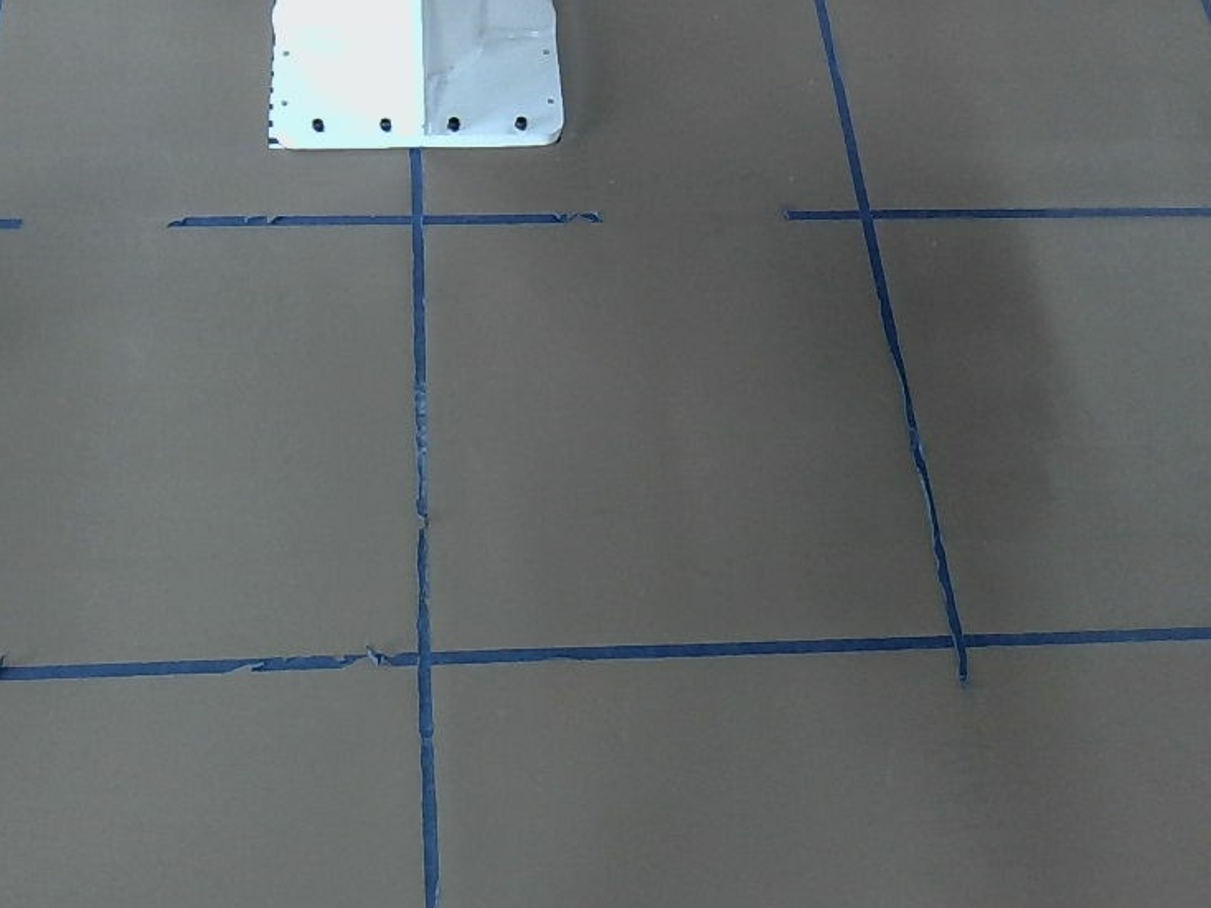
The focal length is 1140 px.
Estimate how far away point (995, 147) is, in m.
1.064
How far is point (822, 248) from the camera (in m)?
1.009
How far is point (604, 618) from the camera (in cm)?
85.2
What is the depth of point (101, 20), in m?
1.072
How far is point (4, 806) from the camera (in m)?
0.779
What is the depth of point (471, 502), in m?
0.888
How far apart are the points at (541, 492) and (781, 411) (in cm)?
21.2
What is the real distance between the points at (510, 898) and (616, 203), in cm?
59.8
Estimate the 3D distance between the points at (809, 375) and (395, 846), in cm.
50.9
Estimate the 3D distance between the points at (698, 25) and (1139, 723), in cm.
74.5
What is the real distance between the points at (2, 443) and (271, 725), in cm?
31.6
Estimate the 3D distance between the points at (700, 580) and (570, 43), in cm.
54.5
